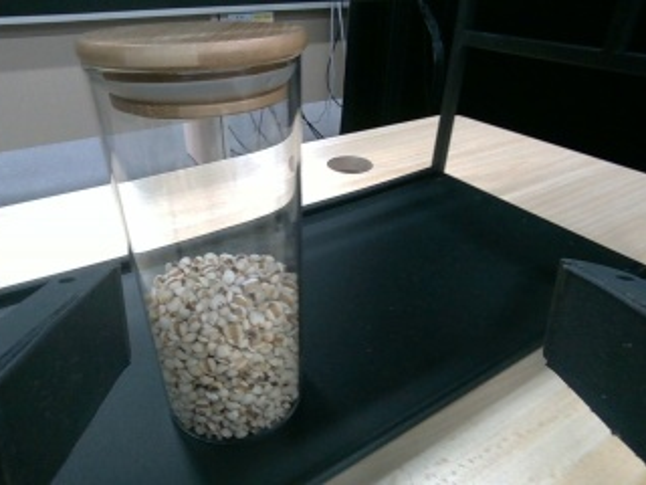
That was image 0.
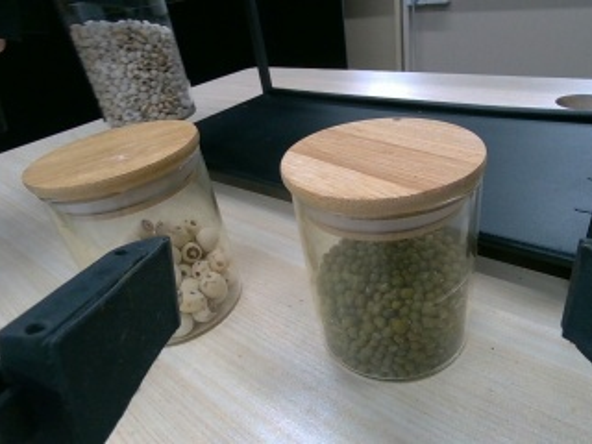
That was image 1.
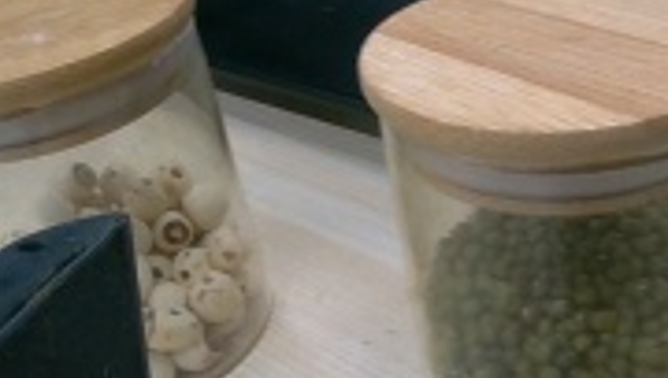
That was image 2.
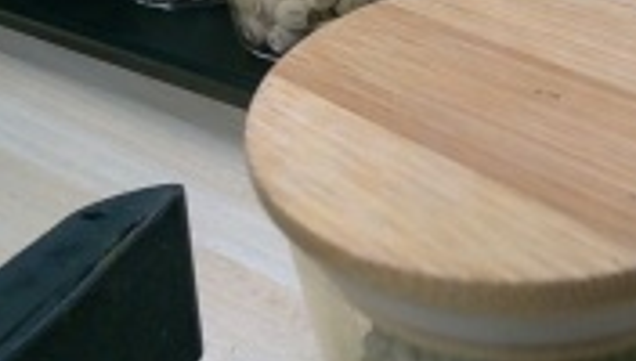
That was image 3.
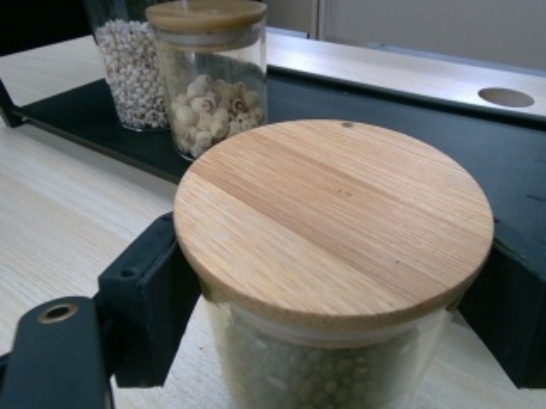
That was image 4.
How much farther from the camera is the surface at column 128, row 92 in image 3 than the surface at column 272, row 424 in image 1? 6.1 inches
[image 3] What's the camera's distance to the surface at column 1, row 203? approximately 10.1 inches
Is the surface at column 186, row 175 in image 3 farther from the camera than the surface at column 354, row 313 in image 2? yes
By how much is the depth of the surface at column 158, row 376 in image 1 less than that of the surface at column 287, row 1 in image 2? 8.6 inches
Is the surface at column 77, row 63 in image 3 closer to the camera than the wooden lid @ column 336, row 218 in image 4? no
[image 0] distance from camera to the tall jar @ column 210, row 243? approximately 5.3 inches
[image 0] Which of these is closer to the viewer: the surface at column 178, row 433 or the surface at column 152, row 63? the surface at column 152, row 63
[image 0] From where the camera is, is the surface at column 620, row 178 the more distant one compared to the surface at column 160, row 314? yes
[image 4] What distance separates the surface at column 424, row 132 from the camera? approximately 11.9 inches
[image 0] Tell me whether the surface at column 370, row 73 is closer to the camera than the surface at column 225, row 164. no
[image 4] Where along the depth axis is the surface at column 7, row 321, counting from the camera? approximately 6.9 inches
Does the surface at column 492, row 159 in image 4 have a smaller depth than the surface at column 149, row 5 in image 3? yes
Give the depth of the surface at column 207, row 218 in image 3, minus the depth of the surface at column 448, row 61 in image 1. -52.5 inches
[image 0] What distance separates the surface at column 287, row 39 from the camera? approximately 4.6 inches
